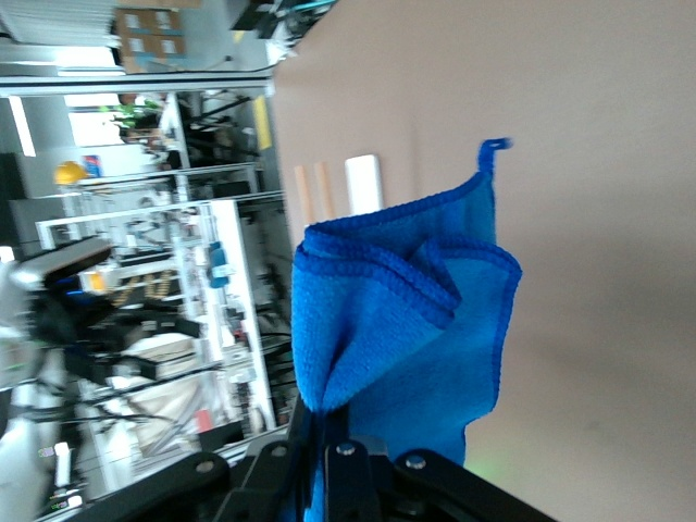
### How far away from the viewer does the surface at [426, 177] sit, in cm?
71.0 centimetres or so.

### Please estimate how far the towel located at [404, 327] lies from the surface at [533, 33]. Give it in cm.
Looks like 48.7 centimetres.

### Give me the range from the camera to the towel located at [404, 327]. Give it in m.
I'd say 0.134 metres.

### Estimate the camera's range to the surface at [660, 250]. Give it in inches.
I'd say 16.1 inches.

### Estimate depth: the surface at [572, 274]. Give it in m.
Its depth is about 0.502 metres.

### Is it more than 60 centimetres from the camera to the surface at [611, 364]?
no

